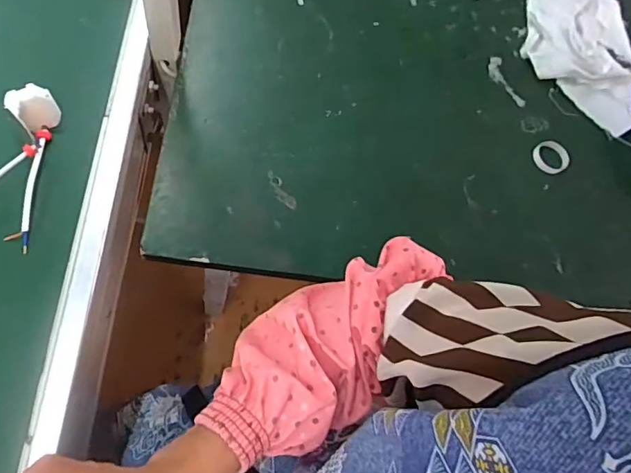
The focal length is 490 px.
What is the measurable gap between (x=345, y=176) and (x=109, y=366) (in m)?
0.79

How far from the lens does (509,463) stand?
222 millimetres

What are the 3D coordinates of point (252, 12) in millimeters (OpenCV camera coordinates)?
(-80, -285, 579)

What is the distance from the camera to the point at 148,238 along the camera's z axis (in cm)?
47.9

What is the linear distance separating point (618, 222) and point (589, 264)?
0.217ft

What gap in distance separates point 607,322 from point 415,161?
0.34 m

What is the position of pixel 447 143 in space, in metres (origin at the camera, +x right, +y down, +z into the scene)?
(0.152, -0.112, 0.582)

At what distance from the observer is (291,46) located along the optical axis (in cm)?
57.5

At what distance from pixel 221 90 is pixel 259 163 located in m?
0.10

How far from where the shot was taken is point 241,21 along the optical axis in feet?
1.88

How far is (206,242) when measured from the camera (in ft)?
1.60

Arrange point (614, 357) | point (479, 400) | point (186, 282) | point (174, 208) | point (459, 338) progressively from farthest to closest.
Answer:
point (186, 282), point (174, 208), point (459, 338), point (479, 400), point (614, 357)

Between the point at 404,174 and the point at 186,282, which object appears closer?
the point at 404,174

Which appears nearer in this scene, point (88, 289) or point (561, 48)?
point (88, 289)

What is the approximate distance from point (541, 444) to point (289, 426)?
0.550 feet

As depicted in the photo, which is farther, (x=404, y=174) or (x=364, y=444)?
(x=404, y=174)

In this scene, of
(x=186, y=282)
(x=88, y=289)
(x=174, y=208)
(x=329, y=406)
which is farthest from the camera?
(x=186, y=282)

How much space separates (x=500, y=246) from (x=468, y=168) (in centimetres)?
9.2

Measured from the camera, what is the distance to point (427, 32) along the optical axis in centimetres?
61.5

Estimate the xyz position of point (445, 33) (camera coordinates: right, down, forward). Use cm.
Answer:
(16.5, -26.3, 61.9)

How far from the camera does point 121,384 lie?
42.04 inches

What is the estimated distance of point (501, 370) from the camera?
0.850ft

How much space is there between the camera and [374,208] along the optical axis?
542mm
